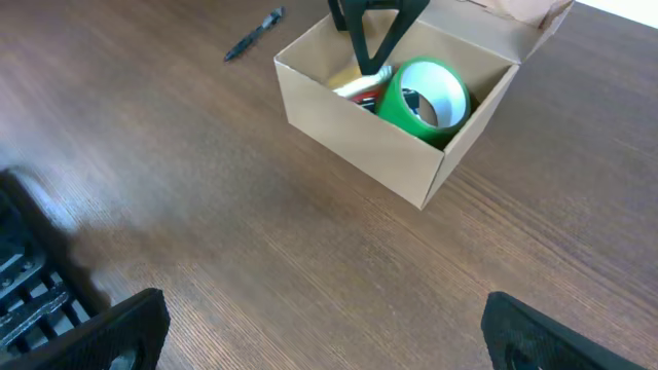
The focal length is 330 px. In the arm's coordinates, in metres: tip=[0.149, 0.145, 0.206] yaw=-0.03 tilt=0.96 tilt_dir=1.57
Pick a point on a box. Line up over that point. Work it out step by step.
Box: pixel (483, 36)
Where the gripper would land: (337, 355)
Error right in the image ≈ 0.155 m
Error up in the image ≈ 0.287 m
Image right, in the arm's axes = (cos(yaw), sin(yaw)) = (cos(-0.03), sin(-0.03)) = (1.000, -0.030)
Image up, in the arm's axes = (-sin(yaw), cos(yaw)) = (0.030, 1.000)
Move = error right × image right + error up × image up = 0.155 × (1.000, -0.030) + 0.287 × (0.030, 1.000) = (0.164, 0.282) m
Goal = tip + move = (0.149, 0.145) + (0.164, 0.282) = (0.313, 0.427) m
Distance to move = √(0.164² + 0.282²) = 0.326 m
Lined up to begin with (within 0.02 m)? 0.326 ≥ 0.02, so no
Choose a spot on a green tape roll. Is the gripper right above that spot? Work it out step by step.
Green tape roll: pixel (426, 76)
Where the gripper would land: (337, 355)
Error right in the image ≈ 0.102 m
Error up in the image ≈ 0.270 m
Image right, in the arm's axes = (cos(yaw), sin(yaw)) = (cos(-0.03), sin(-0.03)) = (1.000, -0.030)
Image up, in the arm's axes = (-sin(yaw), cos(yaw)) = (0.030, 1.000)
Move = error right × image right + error up × image up = 0.102 × (1.000, -0.030) + 0.270 × (0.030, 1.000) = (0.110, 0.267) m
Goal = tip + move = (0.149, 0.145) + (0.110, 0.267) = (0.259, 0.412) m
Distance to move = √(0.110² + 0.267²) = 0.289 m
Lined up (within 0.02 m)? 0.289 ≥ 0.02, so no
